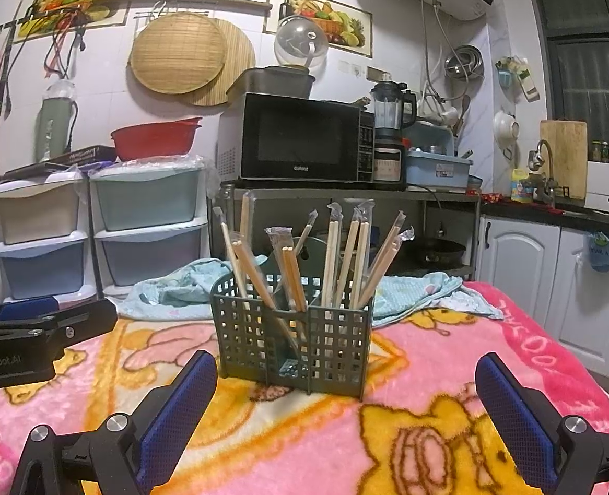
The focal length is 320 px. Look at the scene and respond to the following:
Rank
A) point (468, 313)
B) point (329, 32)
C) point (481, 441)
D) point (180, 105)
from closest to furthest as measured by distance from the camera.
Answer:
point (481, 441) → point (468, 313) → point (180, 105) → point (329, 32)

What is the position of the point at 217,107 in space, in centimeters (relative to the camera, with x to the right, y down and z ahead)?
(-35.2, -54.5, 113.9)

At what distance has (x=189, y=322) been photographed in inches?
20.24

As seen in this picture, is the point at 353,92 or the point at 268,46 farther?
the point at 353,92

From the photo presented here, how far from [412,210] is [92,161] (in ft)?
4.996

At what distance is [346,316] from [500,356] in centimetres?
25.5

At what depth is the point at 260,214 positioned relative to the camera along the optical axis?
4.271 ft

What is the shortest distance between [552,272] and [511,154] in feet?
3.020

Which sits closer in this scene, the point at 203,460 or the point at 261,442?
the point at 203,460

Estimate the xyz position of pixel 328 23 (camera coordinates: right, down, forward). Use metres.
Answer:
(0.076, -1.089, 1.277)

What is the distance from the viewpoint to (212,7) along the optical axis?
1032 mm

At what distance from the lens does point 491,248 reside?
1.356m

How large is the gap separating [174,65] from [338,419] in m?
1.234

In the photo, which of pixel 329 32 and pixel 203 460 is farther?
pixel 329 32

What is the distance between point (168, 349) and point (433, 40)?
203.7 centimetres

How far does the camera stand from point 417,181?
125.7 cm

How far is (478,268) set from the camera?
143.0 cm

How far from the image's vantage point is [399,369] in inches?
14.50

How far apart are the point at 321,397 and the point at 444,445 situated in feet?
0.466

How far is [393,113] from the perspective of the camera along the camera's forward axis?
1.131 metres

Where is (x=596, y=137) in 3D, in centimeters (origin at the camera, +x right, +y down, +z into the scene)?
(169.4, -71.3, 122.9)

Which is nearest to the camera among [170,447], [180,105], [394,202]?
[170,447]

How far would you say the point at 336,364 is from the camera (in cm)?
31.8
